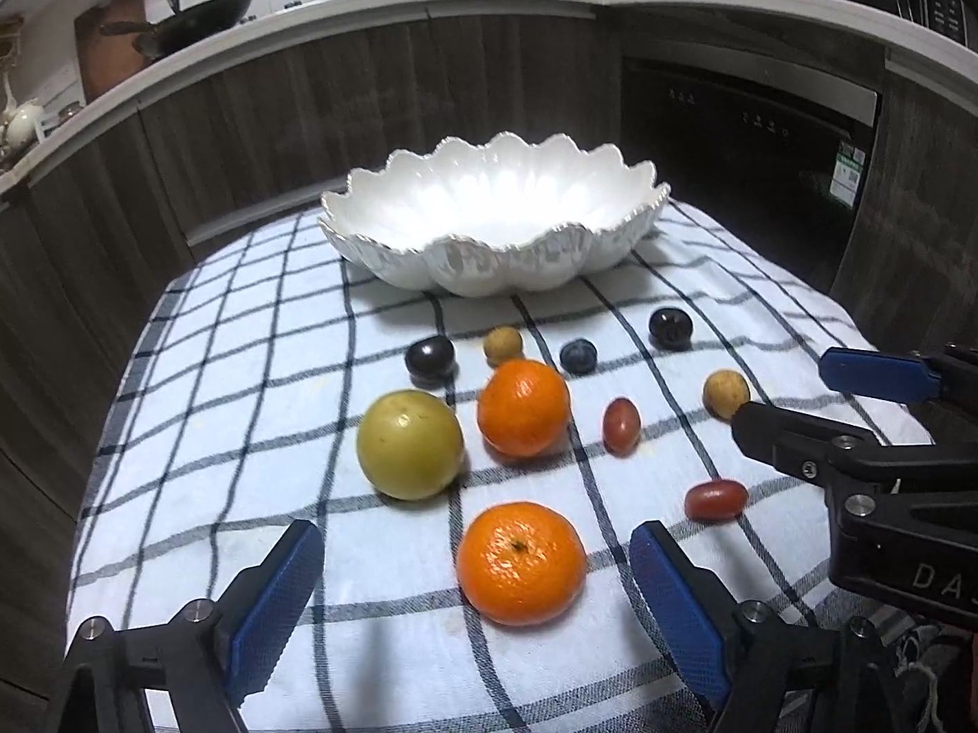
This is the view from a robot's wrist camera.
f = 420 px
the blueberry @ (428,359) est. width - 28 mm
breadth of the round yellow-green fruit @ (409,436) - 46 mm
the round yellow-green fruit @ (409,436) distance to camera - 168 mm
